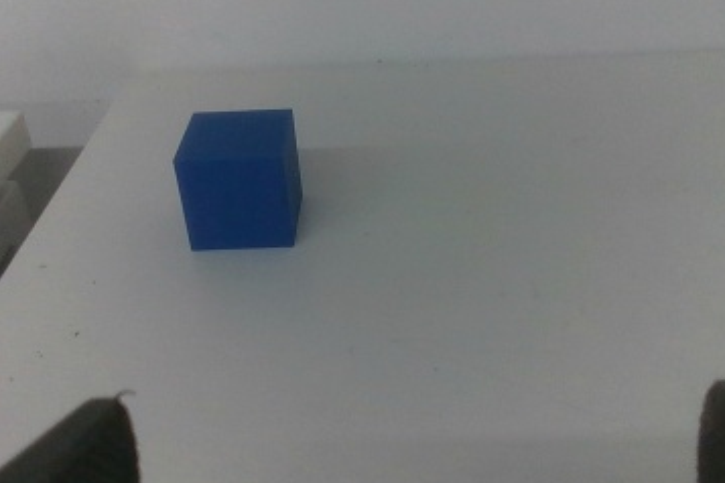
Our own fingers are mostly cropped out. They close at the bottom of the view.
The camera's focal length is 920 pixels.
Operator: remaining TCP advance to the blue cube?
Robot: 290 mm
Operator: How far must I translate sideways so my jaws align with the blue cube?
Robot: 70 mm to the left
